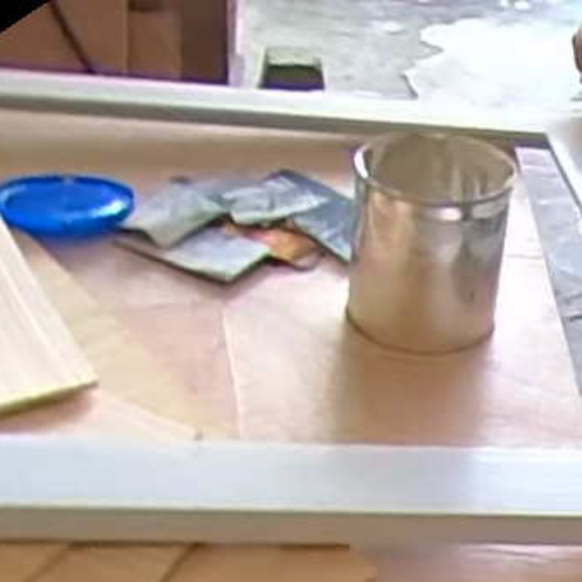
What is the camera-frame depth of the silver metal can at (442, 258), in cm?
72.4
